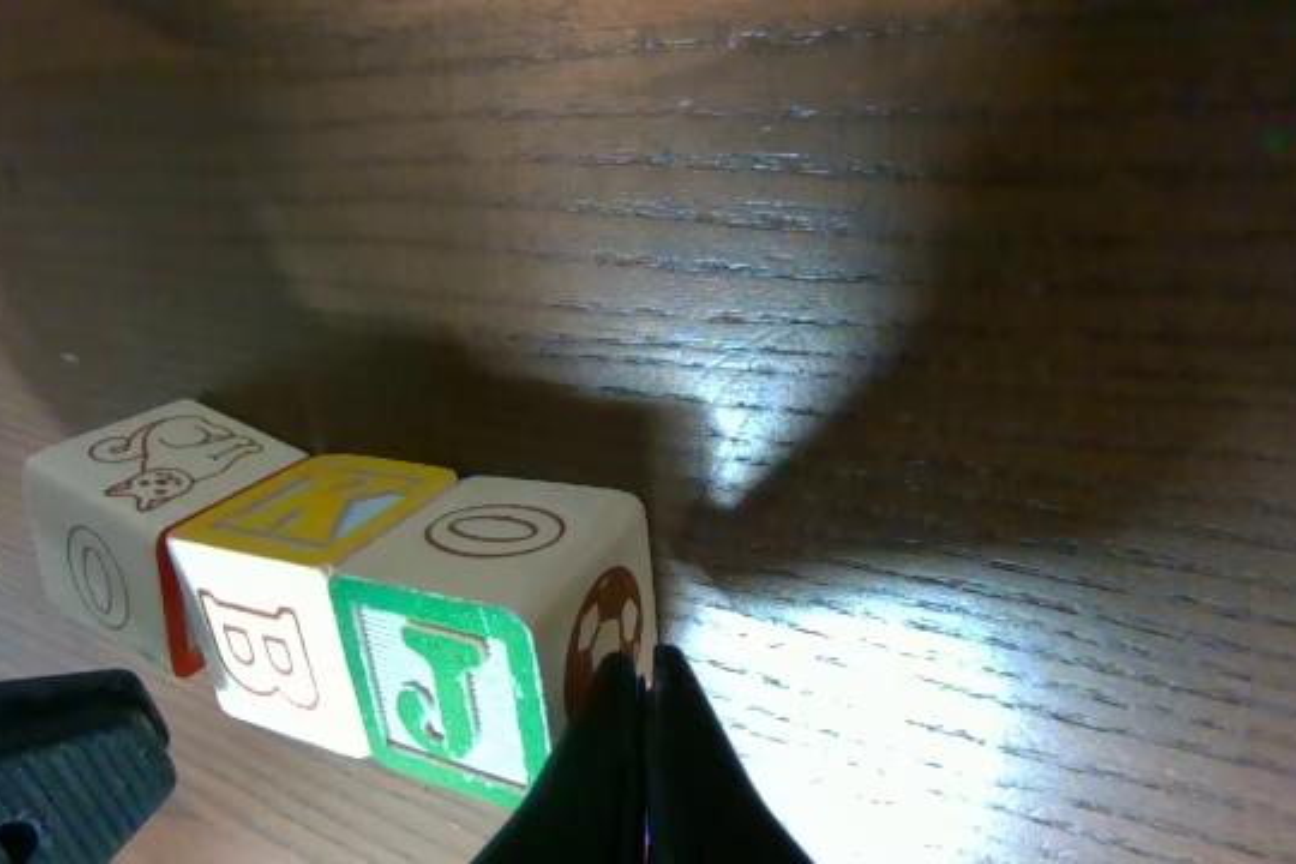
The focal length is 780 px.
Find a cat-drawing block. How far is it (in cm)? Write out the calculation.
Position in the image: (121, 481)
Endpoints: (87, 620), (193, 402)
Span in pixels = √((193 - 87)² + (620 - 402)²) = 242 px
Real span ≈ 3.9 cm
Depth = focal length × real span / span in pixels = 780 × 3.9 / 242 = 12.6 cm
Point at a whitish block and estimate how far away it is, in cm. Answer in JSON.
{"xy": [495, 596], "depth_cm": 8.4}
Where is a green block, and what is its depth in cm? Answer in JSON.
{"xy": [440, 649], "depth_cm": 8.8}
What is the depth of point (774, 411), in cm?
9.3
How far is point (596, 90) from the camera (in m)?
0.088
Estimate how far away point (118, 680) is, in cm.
11.0
